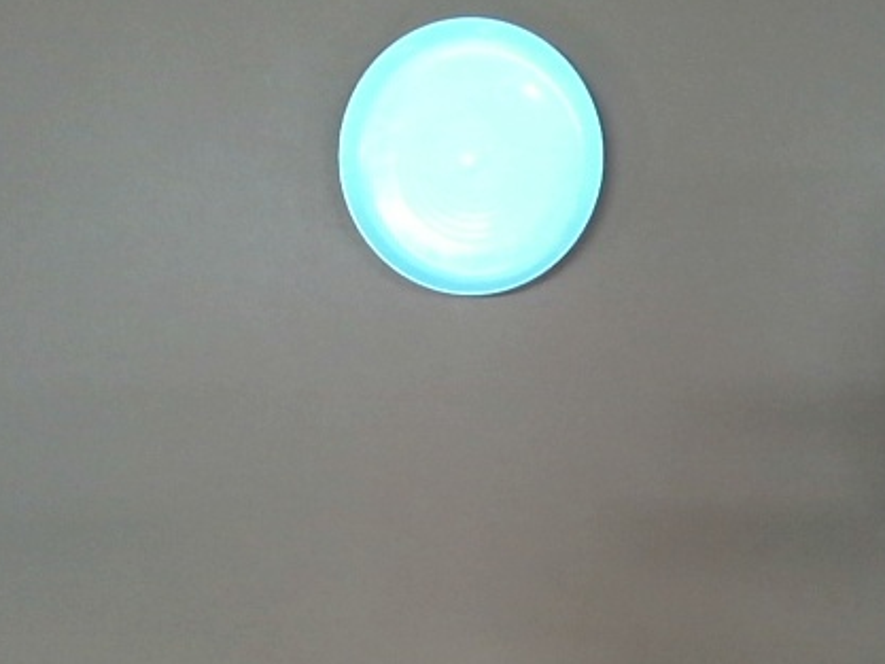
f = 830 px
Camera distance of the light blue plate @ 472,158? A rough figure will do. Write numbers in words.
twenty-three inches

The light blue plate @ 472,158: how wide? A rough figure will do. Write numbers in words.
seven inches

